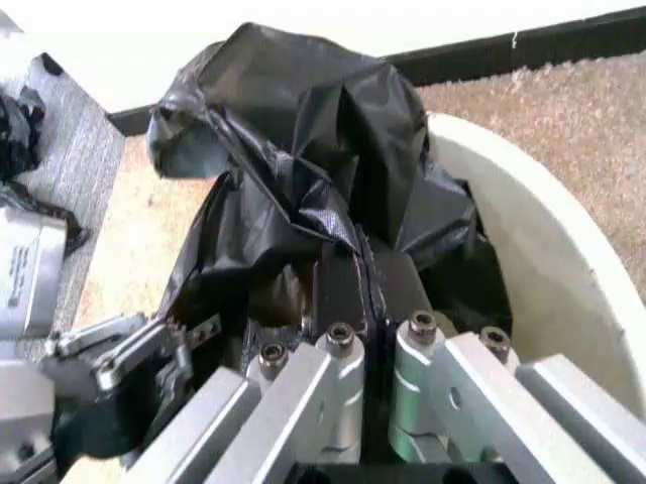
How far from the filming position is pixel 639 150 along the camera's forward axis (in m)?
0.396

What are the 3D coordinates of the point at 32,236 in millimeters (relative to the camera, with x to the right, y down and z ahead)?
(-129, -2, 146)

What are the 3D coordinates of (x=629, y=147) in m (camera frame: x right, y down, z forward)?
(0.384, -0.087, 0.400)

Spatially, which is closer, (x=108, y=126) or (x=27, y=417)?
(x=27, y=417)

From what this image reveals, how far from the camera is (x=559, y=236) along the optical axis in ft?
0.513

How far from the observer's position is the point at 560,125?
17.17 inches

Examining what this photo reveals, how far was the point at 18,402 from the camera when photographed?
13.4 centimetres

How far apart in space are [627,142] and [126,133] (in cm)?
91.1

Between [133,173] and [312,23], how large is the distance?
48.2 cm

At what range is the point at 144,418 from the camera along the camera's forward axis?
16.3 centimetres

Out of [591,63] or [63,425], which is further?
[591,63]

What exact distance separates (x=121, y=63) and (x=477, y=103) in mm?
621

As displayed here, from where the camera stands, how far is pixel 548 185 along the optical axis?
0.162 metres

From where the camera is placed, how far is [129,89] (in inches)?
25.82

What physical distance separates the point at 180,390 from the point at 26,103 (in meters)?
1.013

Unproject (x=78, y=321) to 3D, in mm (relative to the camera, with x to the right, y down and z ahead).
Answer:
(-478, 118, 644)

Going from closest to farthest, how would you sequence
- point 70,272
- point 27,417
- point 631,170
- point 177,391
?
point 27,417
point 177,391
point 631,170
point 70,272

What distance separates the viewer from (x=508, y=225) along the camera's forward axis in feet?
0.610

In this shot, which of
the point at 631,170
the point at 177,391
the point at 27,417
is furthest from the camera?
the point at 631,170

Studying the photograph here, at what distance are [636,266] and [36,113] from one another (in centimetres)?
123.1

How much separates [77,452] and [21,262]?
0.226 ft

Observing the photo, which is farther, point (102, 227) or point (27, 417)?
point (102, 227)

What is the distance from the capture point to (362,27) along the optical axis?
481 millimetres
